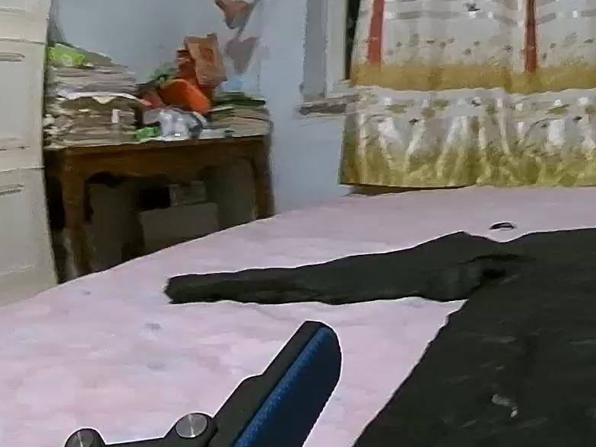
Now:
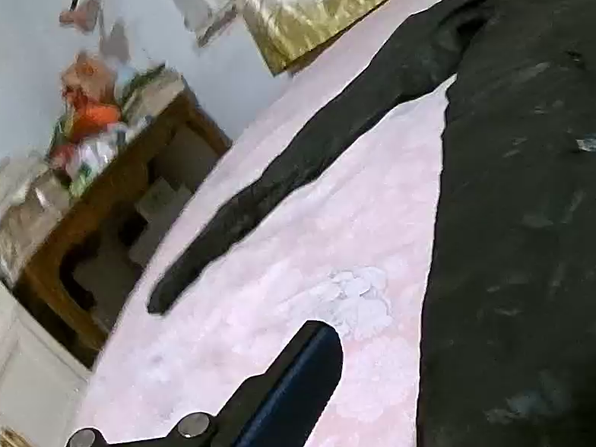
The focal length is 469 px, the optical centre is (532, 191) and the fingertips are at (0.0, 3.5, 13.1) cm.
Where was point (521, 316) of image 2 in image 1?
out of view
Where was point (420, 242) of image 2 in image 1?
[379, 392]
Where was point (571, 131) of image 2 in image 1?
[495, 387]
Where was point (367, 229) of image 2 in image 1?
[351, 365]
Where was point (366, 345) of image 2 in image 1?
[325, 423]
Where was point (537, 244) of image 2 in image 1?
[437, 430]
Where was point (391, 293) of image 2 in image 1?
[350, 407]
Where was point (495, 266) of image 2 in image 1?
[412, 427]
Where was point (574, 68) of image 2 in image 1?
[523, 351]
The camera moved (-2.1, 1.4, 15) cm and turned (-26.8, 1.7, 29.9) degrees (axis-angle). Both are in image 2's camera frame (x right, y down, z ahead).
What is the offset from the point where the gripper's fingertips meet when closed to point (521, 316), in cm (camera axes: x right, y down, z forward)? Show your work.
In image 1: out of view, so can't triangulate
Estimated depth ≈ 12.7 cm
Right of the camera = (x − centre x) × depth / focal length = (521 − 532) × 12.7 / 469 = -0.3 cm
Down from the camera = (y − centre y) × depth / focal length = (316 − 191) × 12.7 / 469 = 3.4 cm
From the fingertips = (right, down, depth) − fingertips = (-0.3, 3.4, 12.7) − (0.0, 3.5, 13.1) = (-0.3, -0.1, -0.4) cm
Between the fingers? yes
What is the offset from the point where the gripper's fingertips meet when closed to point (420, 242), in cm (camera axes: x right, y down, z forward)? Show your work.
In image 1: (379, 392)
Lens distortion: too large to triangulate
Estimated depth ≈ 22.7 cm
Right of the camera ≈ -5.6 cm
Down from the camera ≈ 2.5 cm
From the fingertips = (right, down, depth) − fingertips = (-5.6, 2.5, 22.7) − (0.0, 3.5, 13.1) = (-5.6, -1.0, 9.6) cm
Between the fingers? no
